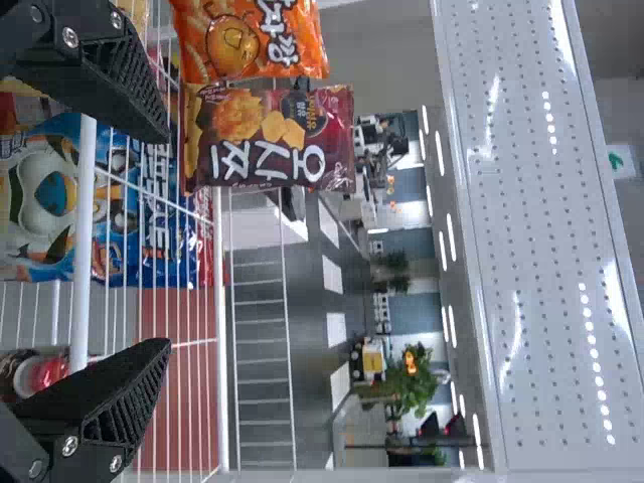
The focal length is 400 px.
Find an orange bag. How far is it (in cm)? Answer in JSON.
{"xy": [233, 39], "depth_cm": 53.4}
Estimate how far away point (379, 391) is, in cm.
712.3
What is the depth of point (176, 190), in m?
0.54
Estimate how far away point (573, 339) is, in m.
0.48
